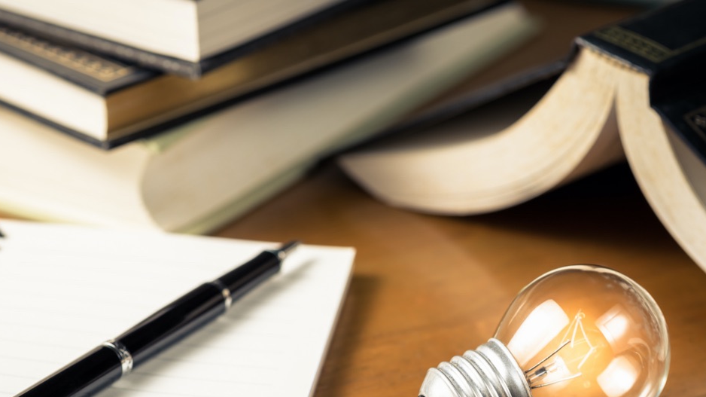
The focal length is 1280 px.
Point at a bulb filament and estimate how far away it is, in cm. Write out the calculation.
Pixel: (557, 361)
Edge pixels: (534, 389), (584, 315)
Apparent size = √((584 - 534)² + (389 - 315)²) = 89 px
Real size ≈ 2.3 cm
Distance from the camera = focal length × real size / apparent size = 1280 × 2.3 / 89 = 33.1 cm
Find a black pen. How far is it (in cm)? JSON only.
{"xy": [108, 363], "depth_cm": 35.1}
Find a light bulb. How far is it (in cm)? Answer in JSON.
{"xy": [552, 367], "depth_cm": 32.8}
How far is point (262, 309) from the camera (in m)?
0.398
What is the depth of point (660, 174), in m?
0.384
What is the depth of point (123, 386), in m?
0.357
